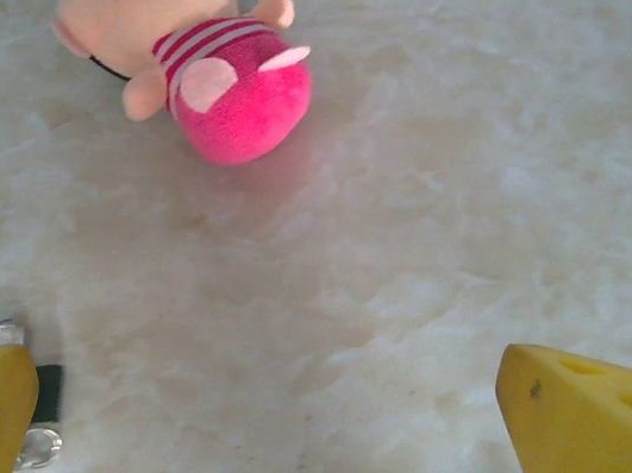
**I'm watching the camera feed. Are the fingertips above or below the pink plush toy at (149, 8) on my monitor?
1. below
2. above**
1

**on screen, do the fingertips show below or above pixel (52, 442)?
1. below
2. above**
2

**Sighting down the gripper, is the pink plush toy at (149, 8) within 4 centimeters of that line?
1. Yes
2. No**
2

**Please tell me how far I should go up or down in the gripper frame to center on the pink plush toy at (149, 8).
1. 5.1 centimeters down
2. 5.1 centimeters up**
2

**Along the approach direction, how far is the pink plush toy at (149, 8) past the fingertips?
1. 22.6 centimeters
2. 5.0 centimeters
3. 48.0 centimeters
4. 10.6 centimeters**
1

